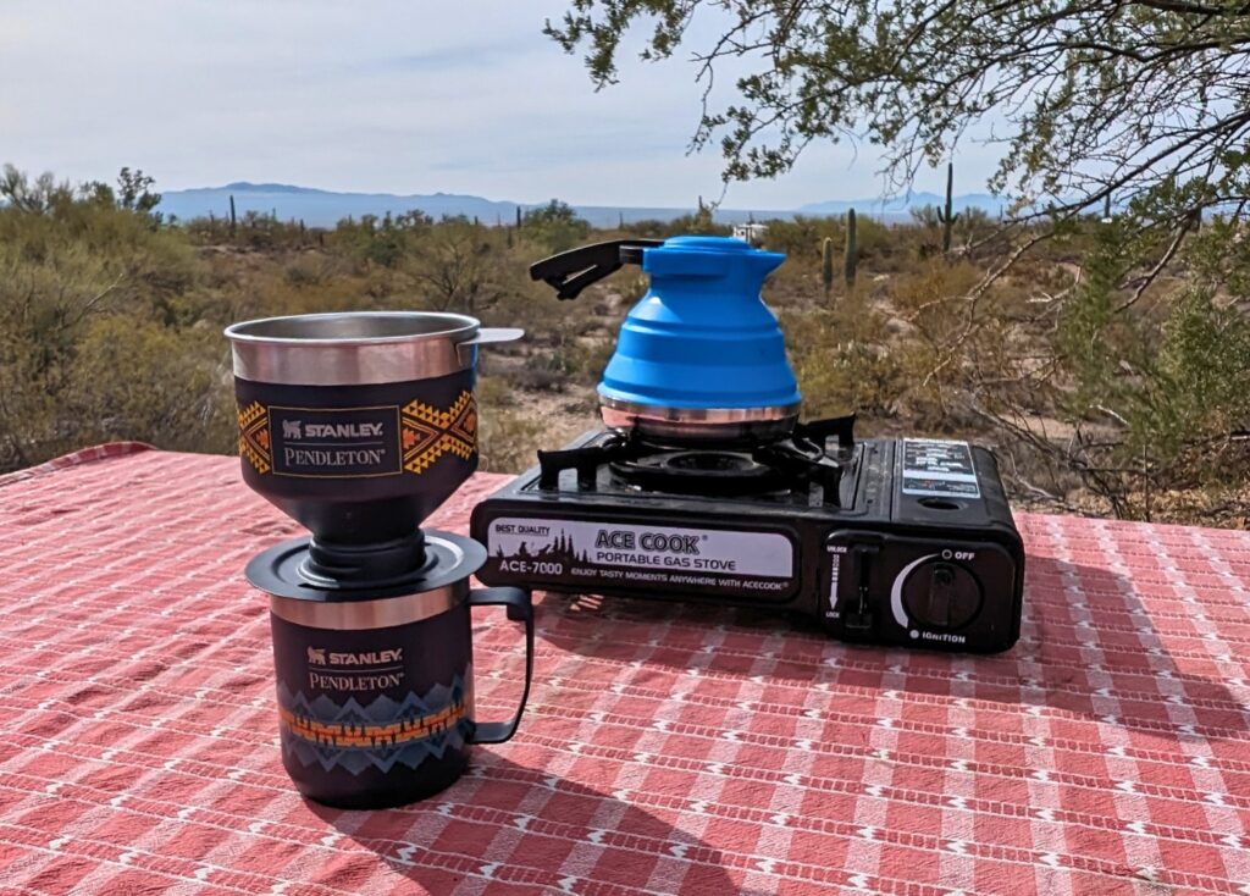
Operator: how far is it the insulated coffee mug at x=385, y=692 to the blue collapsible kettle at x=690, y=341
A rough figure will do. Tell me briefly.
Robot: Somewhere around 330 mm.
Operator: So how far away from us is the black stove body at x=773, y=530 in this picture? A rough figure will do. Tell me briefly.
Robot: About 897 mm.
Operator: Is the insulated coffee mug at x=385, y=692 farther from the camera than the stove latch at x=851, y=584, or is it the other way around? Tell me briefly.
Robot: The stove latch, by depth.
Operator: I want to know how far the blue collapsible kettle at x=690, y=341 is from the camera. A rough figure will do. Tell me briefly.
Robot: Its depth is about 943 mm.
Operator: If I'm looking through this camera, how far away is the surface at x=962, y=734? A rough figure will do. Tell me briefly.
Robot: 806 mm, roughly.
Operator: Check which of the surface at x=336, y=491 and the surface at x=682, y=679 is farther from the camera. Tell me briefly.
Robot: I'd go with the surface at x=682, y=679.
